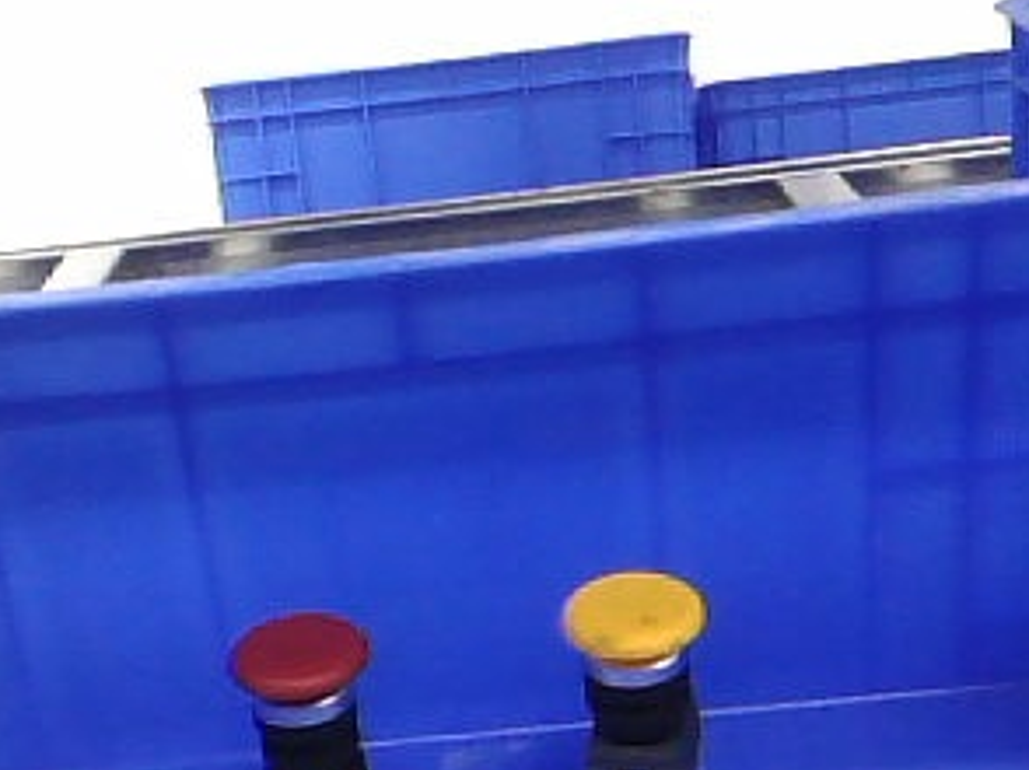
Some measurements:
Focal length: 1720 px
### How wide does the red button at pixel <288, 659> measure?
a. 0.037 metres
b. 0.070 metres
a

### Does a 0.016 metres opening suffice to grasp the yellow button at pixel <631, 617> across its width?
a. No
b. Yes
a

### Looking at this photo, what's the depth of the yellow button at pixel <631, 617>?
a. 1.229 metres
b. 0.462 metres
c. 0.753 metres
b

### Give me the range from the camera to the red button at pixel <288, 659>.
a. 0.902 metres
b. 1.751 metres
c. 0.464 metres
c

